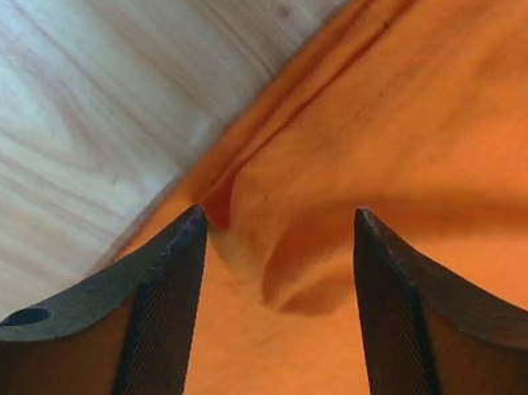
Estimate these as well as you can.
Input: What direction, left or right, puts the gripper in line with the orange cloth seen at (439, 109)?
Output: right
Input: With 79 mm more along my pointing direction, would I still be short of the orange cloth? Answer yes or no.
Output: No.
